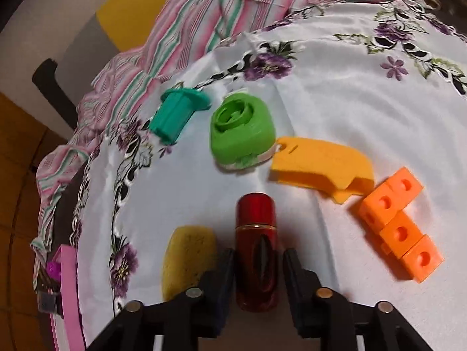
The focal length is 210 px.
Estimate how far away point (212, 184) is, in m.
0.170
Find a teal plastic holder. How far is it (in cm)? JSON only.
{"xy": [180, 104], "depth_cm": 19.5}
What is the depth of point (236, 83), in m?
0.216
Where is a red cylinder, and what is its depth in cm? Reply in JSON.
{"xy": [257, 267], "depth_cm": 10.5}
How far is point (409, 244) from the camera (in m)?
0.086
